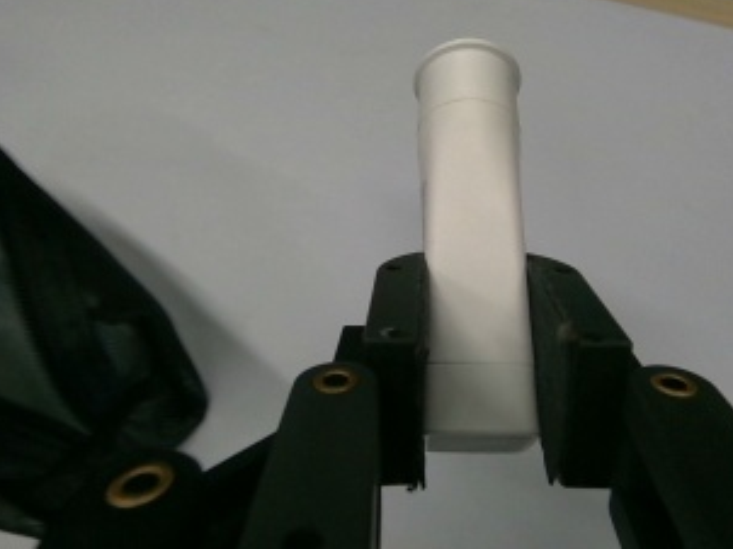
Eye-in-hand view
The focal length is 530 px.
- In camera depth, does carrying the small white tube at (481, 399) to the black zip pouch take it farther from the lens or closer to the lens?
a. closer
b. farther
- b
- With the small white tube as reference, choose right or left: where is the black zip pouch in the image?
a. left
b. right
- a
- Does the width of the small white tube exceed 4 cm?
a. Yes
b. No
- b
